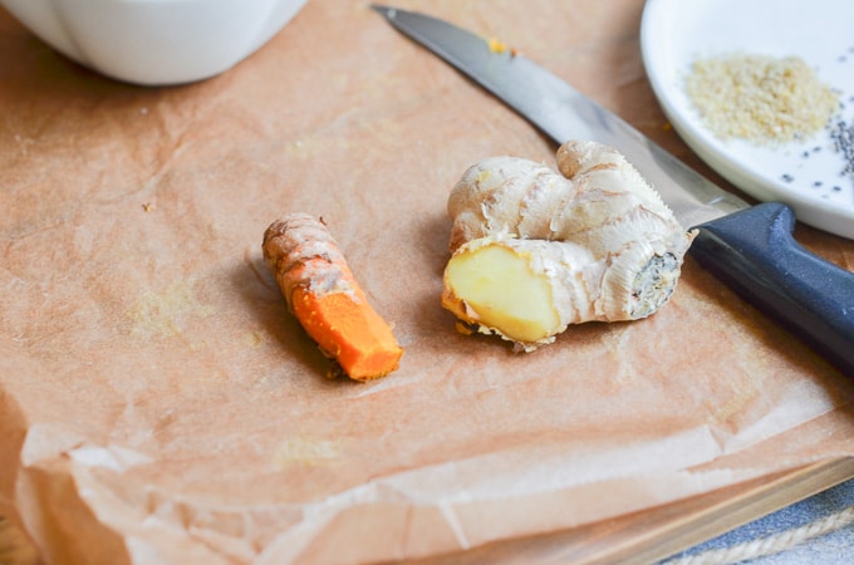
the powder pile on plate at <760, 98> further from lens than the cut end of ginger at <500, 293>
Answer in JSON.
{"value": true}

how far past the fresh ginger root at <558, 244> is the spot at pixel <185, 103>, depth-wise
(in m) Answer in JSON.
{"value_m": 0.089}

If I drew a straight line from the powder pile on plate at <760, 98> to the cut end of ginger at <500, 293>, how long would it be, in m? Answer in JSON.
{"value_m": 0.140}

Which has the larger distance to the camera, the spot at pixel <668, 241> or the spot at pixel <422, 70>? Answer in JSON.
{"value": "spot at pixel <422, 70>"}

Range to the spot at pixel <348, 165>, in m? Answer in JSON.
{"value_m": 0.470}

